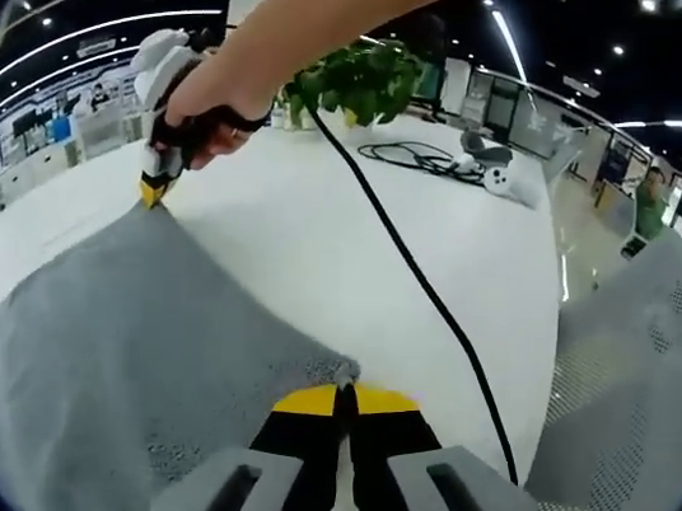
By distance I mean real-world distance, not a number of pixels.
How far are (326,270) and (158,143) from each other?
20.8 cm

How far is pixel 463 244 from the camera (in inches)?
12.16

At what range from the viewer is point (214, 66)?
0.14 metres

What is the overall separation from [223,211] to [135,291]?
0.17 m

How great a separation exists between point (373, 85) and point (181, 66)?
49.1cm

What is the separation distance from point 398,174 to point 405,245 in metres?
0.26

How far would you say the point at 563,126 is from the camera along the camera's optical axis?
13.097 ft

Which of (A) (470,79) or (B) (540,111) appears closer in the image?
(B) (540,111)

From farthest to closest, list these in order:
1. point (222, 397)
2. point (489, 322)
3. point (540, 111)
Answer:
point (540, 111)
point (489, 322)
point (222, 397)

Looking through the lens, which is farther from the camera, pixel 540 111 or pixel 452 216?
pixel 540 111

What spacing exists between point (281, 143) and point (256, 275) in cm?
49.9

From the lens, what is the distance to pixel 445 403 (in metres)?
0.15

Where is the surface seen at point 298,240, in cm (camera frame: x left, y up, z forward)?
(4.5, 1.5, 28.1)

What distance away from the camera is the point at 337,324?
0.20 m

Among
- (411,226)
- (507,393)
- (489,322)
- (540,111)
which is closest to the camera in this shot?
(507,393)

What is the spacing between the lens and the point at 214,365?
14.2 cm

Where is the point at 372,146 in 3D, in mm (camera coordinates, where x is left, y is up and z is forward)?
(-77, 280, 653)

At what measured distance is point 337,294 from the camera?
0.22 metres

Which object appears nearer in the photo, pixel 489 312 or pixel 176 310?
pixel 176 310

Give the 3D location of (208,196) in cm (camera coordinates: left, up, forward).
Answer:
(19.4, 8.6, 35.3)

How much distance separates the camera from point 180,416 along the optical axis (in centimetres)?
11.5

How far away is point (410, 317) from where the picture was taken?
0.21m

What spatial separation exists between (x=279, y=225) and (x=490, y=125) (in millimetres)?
6718
